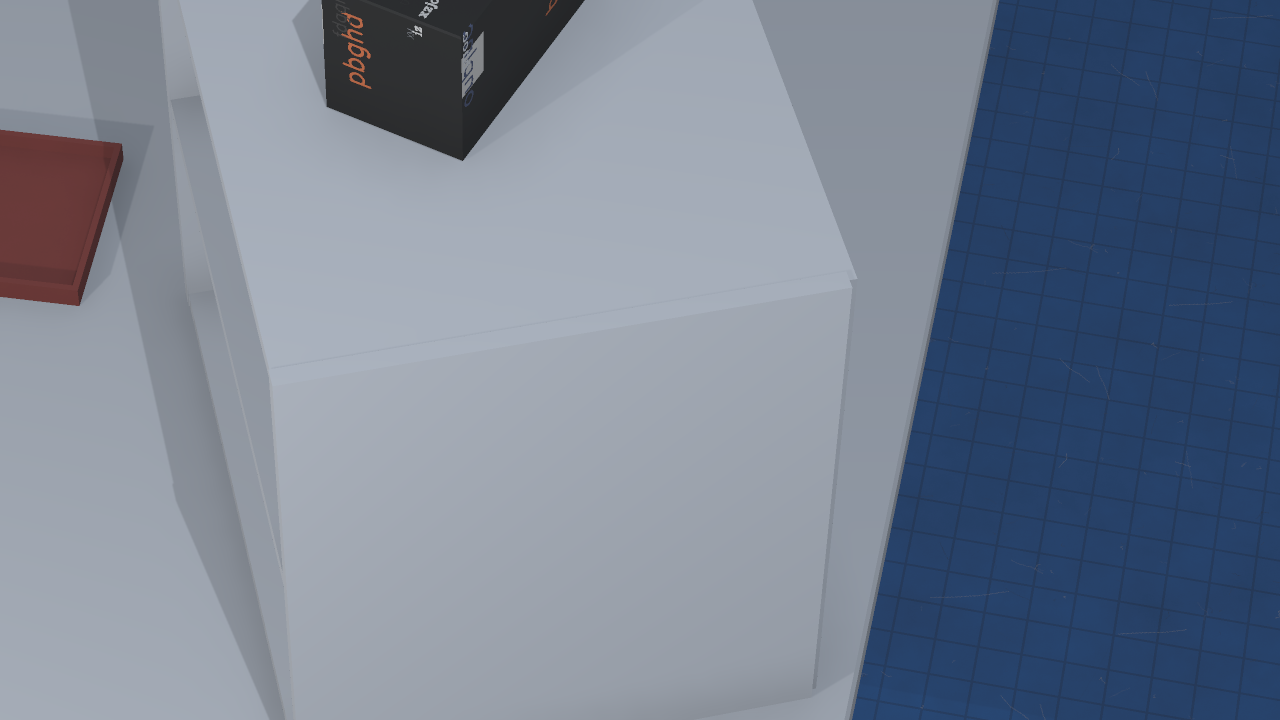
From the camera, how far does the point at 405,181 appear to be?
1.633m

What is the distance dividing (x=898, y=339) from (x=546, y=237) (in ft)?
1.265

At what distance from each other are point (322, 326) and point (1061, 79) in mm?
1515

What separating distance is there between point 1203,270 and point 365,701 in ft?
4.234

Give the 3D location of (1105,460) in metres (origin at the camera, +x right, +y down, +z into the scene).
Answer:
(0.327, 0.071, 2.770)

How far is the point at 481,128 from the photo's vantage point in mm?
1646

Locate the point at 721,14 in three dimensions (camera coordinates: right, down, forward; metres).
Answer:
(0.035, -0.149, 1.702)

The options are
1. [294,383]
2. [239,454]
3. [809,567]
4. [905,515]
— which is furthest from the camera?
[905,515]

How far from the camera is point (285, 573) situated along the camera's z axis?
1.652 metres

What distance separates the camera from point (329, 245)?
1609mm

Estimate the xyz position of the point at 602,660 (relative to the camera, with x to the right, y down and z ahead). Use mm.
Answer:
(-17, 134, 1754)

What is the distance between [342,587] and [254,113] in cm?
20.3

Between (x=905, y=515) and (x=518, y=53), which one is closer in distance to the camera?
(x=518, y=53)

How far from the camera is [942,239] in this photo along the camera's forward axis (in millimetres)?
2005

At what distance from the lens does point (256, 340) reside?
1756 millimetres

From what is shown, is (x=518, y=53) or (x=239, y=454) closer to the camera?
(x=518, y=53)

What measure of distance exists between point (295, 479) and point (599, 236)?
15.9 centimetres

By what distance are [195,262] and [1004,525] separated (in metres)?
0.934

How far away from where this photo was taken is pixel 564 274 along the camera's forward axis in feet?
5.256

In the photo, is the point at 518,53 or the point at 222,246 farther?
the point at 222,246

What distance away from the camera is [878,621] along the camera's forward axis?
2.673 meters

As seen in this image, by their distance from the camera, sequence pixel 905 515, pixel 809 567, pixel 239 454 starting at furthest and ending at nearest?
pixel 905 515 → pixel 239 454 → pixel 809 567

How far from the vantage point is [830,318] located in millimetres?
1612
